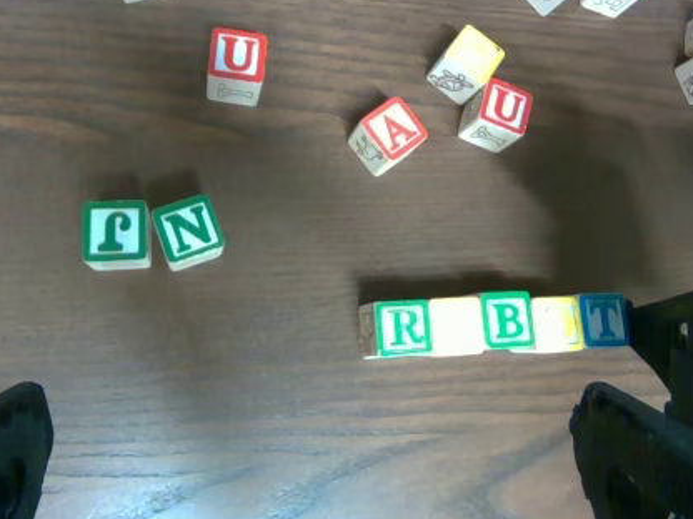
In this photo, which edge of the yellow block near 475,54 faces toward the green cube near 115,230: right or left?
Left.
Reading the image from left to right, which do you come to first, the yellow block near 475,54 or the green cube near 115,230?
The green cube.
